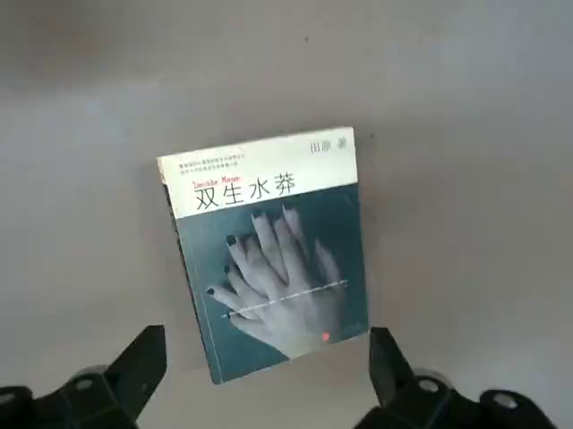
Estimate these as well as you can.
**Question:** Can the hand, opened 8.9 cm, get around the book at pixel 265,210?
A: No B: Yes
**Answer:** A: No

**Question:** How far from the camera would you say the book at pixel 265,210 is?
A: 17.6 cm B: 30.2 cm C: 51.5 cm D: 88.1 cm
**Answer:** B: 30.2 cm

